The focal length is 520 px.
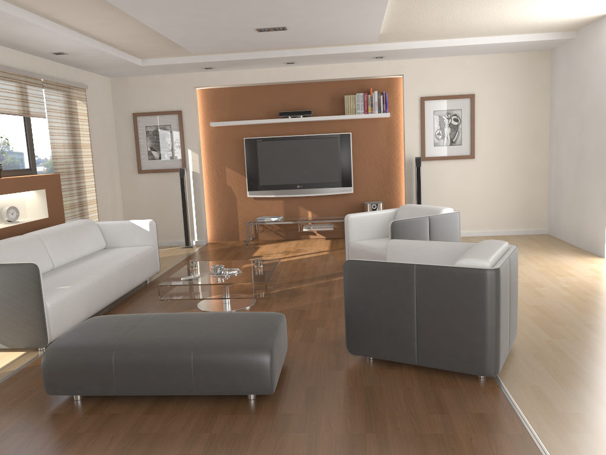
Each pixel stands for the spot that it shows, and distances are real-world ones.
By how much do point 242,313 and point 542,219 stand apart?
5.65 m

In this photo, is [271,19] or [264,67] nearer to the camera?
[271,19]

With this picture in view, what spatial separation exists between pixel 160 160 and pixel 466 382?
19.7 ft

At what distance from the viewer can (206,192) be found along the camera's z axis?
805 centimetres

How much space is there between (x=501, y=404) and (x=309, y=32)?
4015 millimetres

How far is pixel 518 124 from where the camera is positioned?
23.8ft

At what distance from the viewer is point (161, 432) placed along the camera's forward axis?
8.43ft

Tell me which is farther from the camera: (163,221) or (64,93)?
(163,221)

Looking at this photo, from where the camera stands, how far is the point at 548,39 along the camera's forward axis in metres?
6.34

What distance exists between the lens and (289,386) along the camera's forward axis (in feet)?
9.86

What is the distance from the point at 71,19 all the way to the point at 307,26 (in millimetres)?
2146

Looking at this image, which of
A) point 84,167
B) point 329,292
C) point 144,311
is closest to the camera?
point 144,311

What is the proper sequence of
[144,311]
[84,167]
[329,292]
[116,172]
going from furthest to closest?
[116,172] > [84,167] > [329,292] > [144,311]

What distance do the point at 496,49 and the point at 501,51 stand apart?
24 centimetres

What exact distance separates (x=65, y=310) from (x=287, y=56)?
4192mm

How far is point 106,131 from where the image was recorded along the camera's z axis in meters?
7.50

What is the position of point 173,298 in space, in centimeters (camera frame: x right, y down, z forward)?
(-107, 58, 430)

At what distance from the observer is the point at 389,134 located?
25.2ft

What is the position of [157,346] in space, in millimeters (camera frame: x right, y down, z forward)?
(-784, 641, 2822)

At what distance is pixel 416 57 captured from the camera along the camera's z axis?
713 centimetres

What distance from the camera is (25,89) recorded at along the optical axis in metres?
5.60

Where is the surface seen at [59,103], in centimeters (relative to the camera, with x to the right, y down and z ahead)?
(-290, -147, 626)

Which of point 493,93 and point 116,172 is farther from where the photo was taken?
point 116,172
